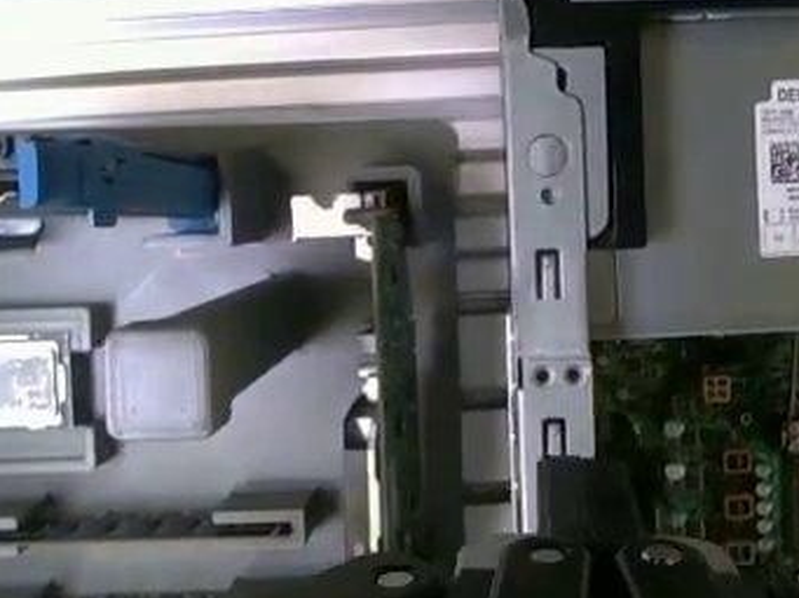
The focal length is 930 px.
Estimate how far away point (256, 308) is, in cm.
30.9
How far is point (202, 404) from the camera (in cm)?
23.5
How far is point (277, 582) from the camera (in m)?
0.371
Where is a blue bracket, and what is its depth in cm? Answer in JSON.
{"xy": [108, 179], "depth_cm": 24.9}
